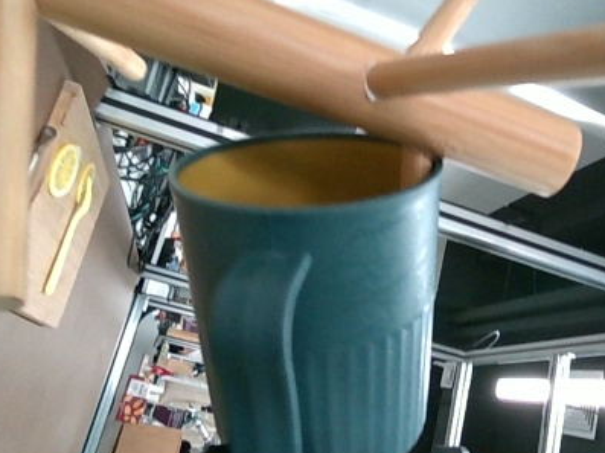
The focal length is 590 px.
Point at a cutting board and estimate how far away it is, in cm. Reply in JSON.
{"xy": [72, 121], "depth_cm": 65.1}
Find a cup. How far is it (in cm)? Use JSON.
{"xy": [310, 232], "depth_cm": 11.9}
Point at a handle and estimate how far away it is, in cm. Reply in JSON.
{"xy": [252, 324], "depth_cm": 11.5}
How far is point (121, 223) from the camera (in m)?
1.264
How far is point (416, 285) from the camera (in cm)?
13.7
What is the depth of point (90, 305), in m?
1.192
